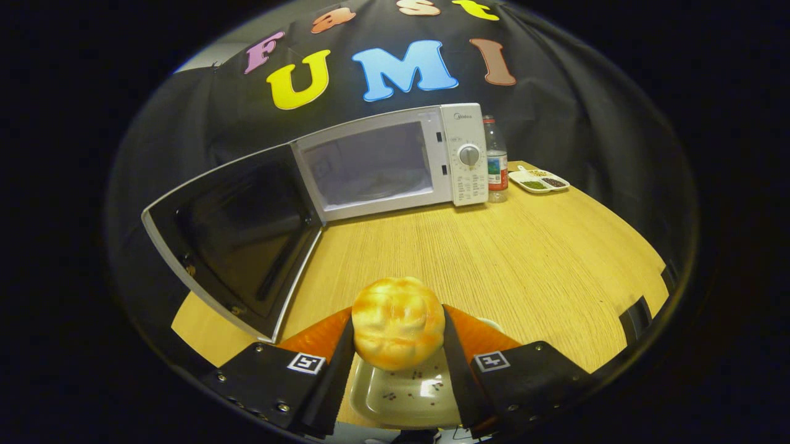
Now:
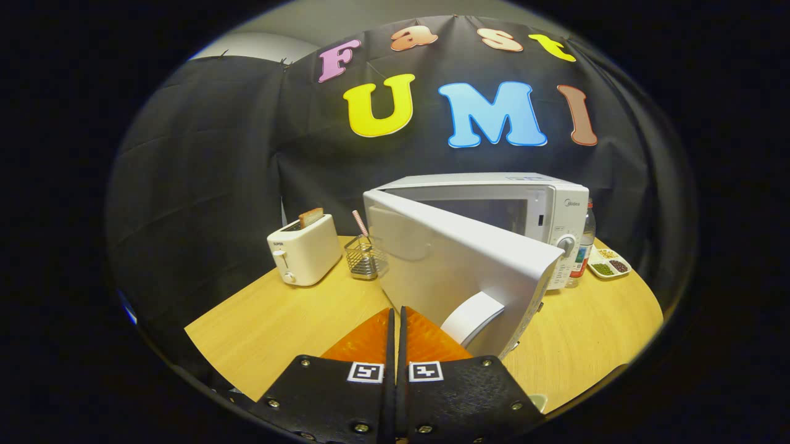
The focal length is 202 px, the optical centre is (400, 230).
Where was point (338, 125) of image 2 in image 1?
[263, 106]
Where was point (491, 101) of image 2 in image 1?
[401, 58]
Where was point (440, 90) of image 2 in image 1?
[354, 57]
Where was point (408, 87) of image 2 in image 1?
[324, 61]
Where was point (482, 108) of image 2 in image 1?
[393, 65]
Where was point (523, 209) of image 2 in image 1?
[420, 131]
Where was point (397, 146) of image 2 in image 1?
[317, 112]
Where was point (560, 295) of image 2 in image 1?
[486, 210]
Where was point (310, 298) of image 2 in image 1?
hidden
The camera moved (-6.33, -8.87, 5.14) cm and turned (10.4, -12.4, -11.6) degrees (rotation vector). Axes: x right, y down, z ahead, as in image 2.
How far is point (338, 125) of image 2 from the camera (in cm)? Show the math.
Match in image 1: (263, 106)
Lens distortion: too large to triangulate
Depth by eye ≈ 69.6 cm
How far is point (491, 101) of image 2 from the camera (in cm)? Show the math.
Match in image 1: (401, 58)
Lens distortion: too large to triangulate
Depth by eye ≈ 49.3 cm
